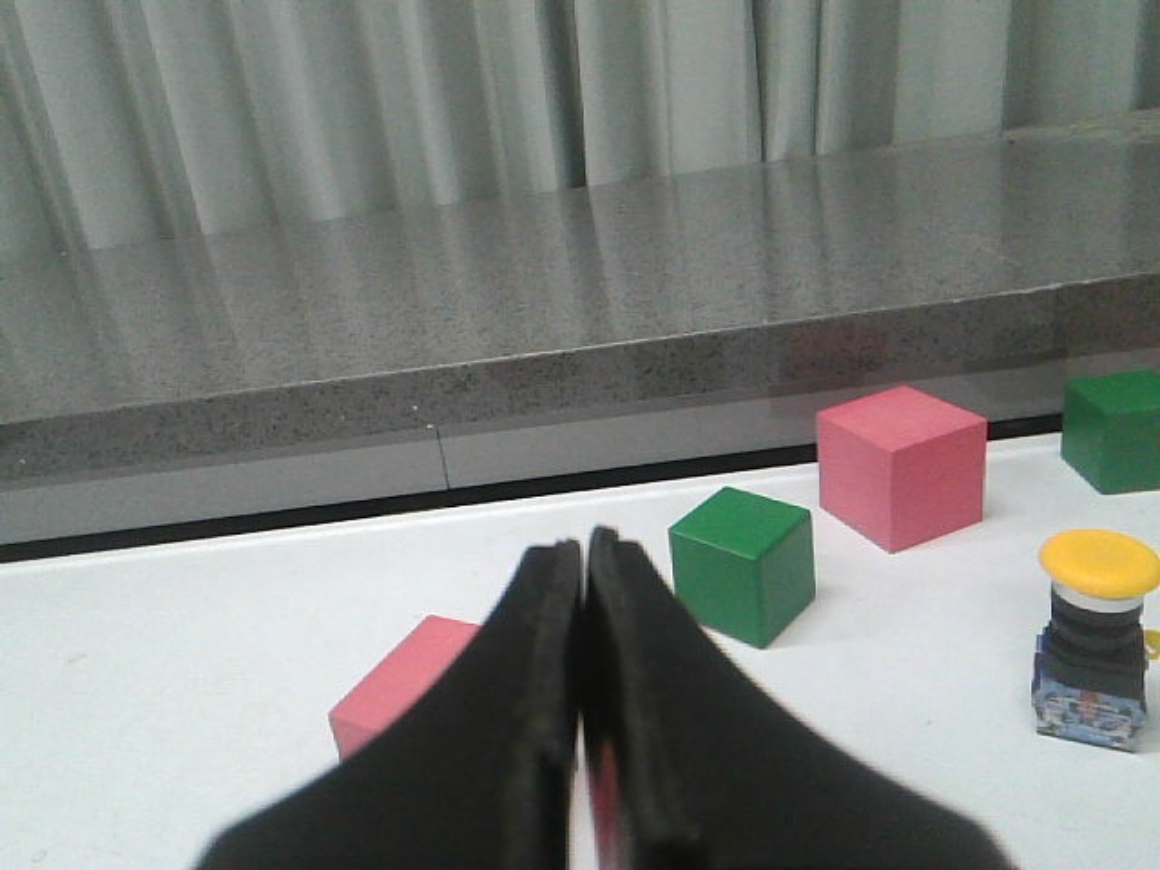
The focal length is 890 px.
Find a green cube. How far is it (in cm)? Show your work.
Location: (740, 560)
Endpoints: (739, 489), (745, 641)
Size in pixels = √((745 - 739)² + (641 - 489)²) = 152 px
Actual size ≈ 7.2 cm
Distance from the camera = focal length × actual size / size in pixels = 890 × 7.2 / 152 = 42.2 cm
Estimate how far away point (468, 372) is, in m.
0.532
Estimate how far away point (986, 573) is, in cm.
43.8
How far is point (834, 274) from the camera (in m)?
0.600
